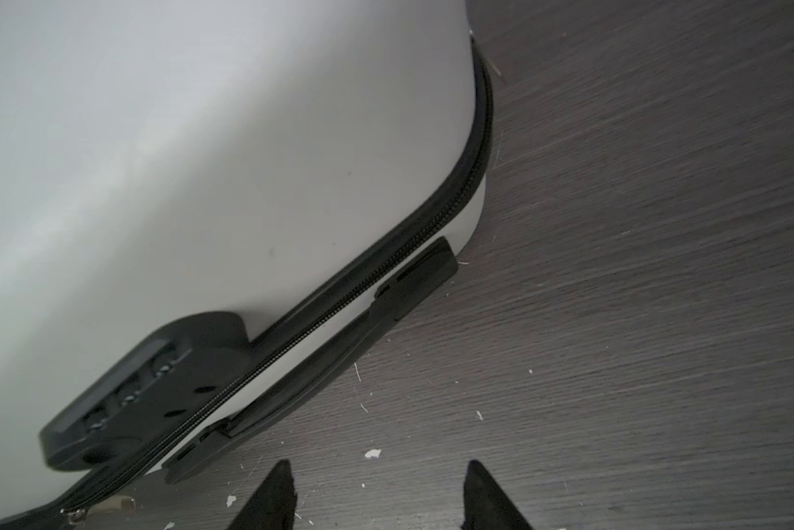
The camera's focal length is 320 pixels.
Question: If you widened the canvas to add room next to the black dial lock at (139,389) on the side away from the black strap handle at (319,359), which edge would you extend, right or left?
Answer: left

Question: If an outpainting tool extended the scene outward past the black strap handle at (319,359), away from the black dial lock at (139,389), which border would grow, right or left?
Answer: right

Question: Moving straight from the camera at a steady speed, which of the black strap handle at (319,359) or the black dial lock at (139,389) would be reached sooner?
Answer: the black dial lock

